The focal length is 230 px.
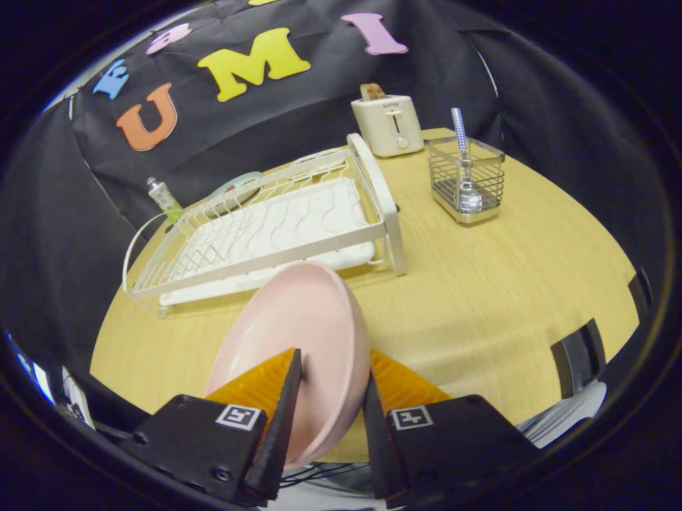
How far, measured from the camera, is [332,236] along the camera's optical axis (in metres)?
0.196

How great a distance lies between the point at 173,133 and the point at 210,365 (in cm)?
90.2

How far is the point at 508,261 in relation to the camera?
0.213 metres

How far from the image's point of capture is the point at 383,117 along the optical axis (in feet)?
1.331

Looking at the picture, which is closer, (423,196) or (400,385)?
(400,385)

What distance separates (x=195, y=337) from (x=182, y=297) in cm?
7.4

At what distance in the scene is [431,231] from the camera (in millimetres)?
290

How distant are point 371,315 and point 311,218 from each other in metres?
0.218

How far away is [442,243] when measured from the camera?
0.266 metres

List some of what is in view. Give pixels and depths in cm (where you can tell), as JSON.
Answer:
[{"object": "white dish rack", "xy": [271, 227], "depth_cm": 37.7}, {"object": "wire basket", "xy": [467, 179]}, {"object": "wooden table", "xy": [497, 283], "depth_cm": 19.6}, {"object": "cream toaster", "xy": [388, 124], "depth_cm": 41.7}, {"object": "small tube", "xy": [165, 197], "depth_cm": 49.7}]

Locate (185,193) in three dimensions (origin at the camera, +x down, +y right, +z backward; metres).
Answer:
(-0.302, -0.638, -0.754)

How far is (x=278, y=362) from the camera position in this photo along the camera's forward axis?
120mm

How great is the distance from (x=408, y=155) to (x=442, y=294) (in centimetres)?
43.3

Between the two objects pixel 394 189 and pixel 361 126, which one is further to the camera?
pixel 361 126

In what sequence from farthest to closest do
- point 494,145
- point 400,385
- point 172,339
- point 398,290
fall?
point 494,145, point 172,339, point 398,290, point 400,385

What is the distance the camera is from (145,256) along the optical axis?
0.525m

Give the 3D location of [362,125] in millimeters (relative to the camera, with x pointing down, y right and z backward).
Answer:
(-369, 57, -479)

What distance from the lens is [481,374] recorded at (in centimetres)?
13.4
